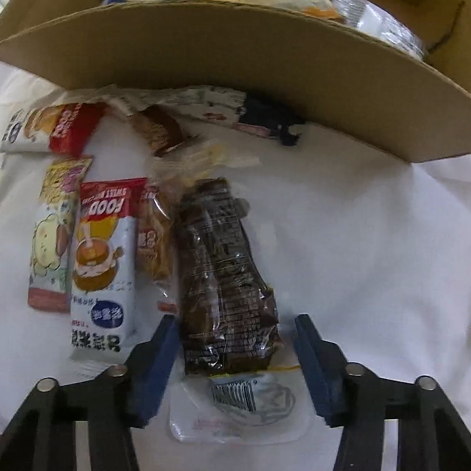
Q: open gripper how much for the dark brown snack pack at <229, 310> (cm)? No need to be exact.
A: Just about 3 centimetres.
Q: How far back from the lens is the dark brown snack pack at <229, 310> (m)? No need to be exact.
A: Looks like 0.11 metres.
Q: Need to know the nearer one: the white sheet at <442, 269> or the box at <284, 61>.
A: The box sits closer.
